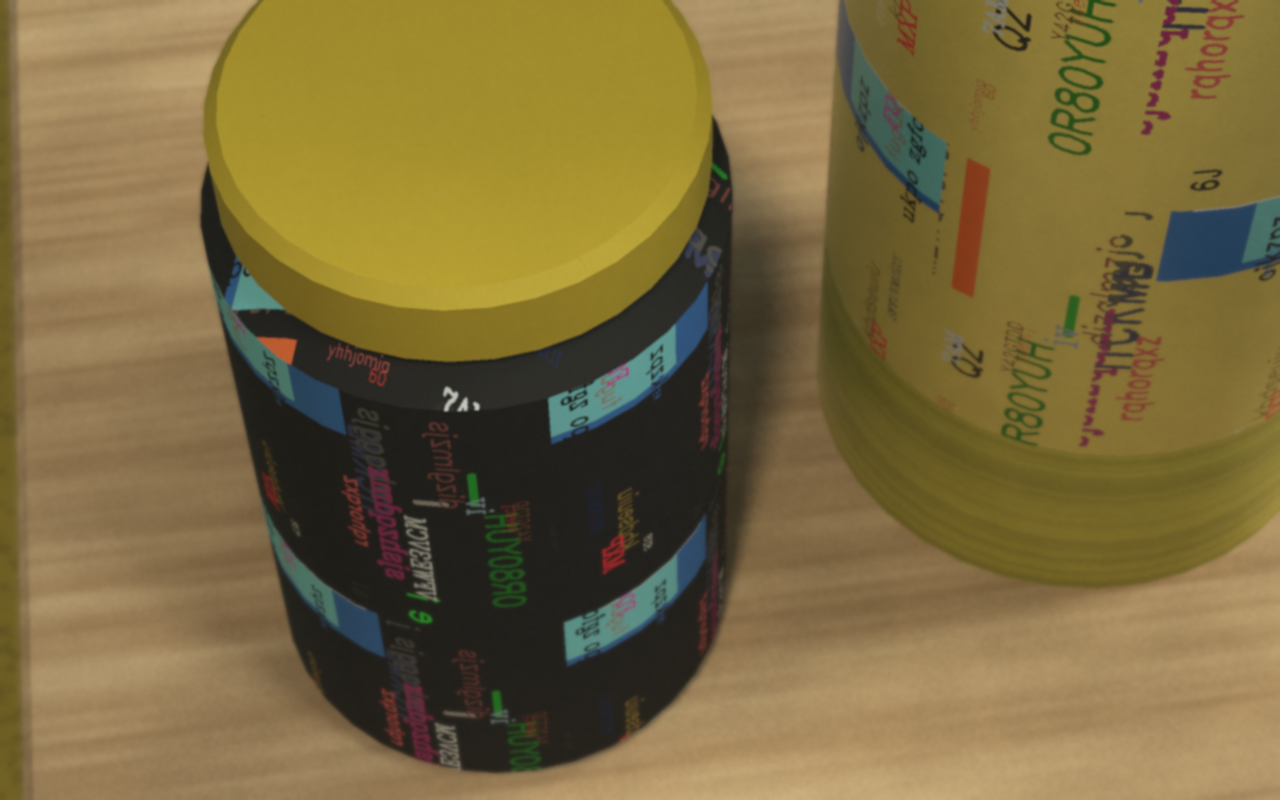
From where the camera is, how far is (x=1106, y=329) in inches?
16.65

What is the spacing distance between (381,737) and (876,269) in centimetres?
10.7

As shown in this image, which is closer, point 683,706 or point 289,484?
point 289,484

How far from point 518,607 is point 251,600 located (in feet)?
0.269

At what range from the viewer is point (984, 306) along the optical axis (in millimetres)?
429

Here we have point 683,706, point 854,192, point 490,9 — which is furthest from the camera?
point 683,706

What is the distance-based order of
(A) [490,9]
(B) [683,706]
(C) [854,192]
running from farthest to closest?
(B) [683,706]
(C) [854,192]
(A) [490,9]

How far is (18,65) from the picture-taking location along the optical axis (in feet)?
1.807

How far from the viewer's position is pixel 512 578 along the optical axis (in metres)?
0.410

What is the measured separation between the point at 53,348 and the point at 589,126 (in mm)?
170

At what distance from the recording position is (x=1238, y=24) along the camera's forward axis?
1.209 ft

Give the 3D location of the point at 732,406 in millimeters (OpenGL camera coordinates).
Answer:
(16, -1, -504)

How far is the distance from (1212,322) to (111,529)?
0.188 m

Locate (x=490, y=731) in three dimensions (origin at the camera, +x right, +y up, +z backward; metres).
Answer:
(-0.023, -0.051, -0.447)

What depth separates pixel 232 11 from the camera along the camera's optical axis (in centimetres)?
55.8

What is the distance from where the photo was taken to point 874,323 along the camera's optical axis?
0.456 meters

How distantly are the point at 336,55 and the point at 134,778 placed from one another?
0.459 feet

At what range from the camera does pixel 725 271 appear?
396 millimetres

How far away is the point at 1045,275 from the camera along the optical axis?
0.416 meters

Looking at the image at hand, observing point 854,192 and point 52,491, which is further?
point 52,491

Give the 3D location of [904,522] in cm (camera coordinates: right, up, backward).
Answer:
(4.4, -2.1, -48.9)

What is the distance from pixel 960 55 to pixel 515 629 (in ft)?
0.343

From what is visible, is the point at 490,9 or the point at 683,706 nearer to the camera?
the point at 490,9
